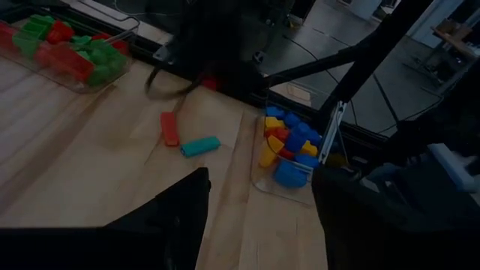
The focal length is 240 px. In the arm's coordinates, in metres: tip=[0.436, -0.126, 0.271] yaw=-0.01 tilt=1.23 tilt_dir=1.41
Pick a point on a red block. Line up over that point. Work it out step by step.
Red block: pixel (170, 128)
Spot straight below the gripper: below the picture
Offset right in the picture ≈ -0.057 m
Offset up in the picture ≈ 0.285 m
Picture right, in the arm's axes = (cos(yaw), sin(yaw)) = (cos(-0.01), sin(-0.01)) = (1.000, -0.010)
Picture up, in the arm's axes = (-sin(yaw), cos(yaw)) = (0.010, 1.000)
Move = offset right * picture right + offset up * picture up = -0.057 * (1.000, -0.010) + 0.285 * (0.010, 1.000) = (-0.054, 0.286) m
Target = tip + move = (0.436, -0.126) + (-0.054, 0.286) = (0.382, 0.160) m
Distance to move = sqrt((-0.054)^2 + 0.286^2) = 0.291 m
Lined up to begin with (within 0.02 m)? 0.291 >= 0.02, so no
